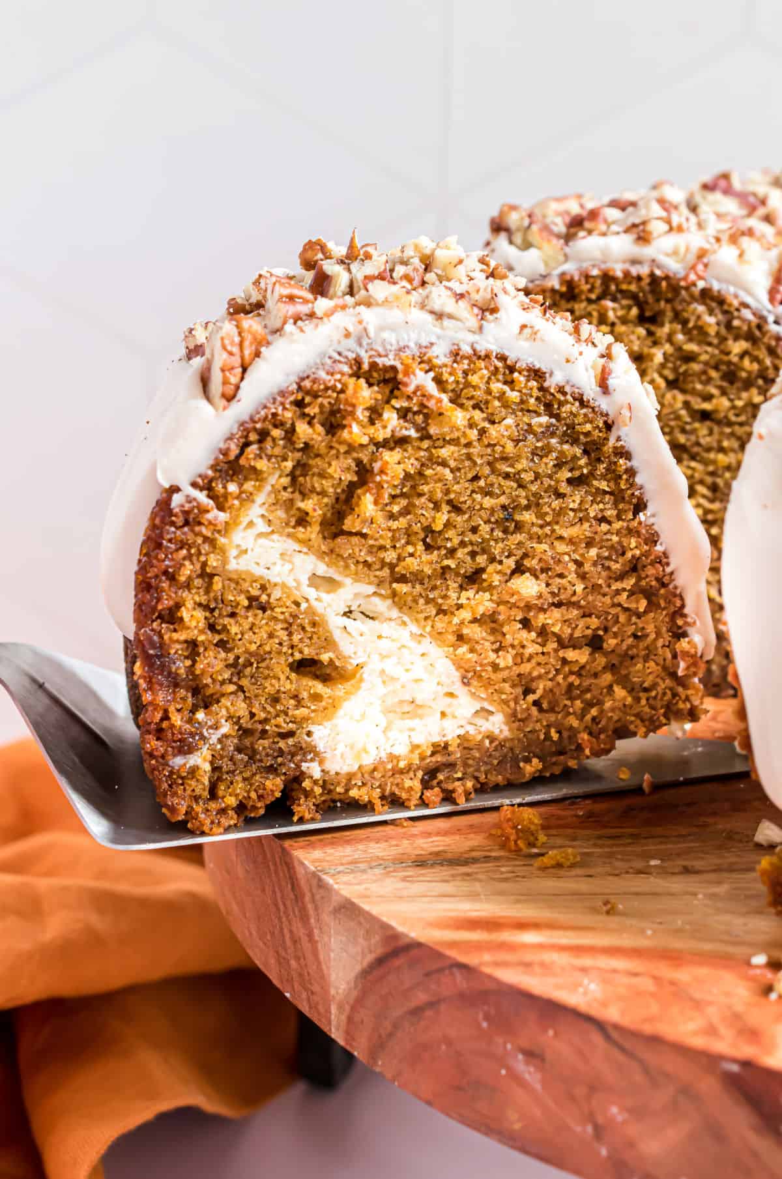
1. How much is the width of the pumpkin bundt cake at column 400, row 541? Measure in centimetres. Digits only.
8.6
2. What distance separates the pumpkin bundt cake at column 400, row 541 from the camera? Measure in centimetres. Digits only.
29.0
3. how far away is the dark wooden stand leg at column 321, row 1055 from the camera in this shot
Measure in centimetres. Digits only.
34.2
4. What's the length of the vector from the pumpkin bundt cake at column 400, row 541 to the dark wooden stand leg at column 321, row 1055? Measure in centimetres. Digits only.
10.5
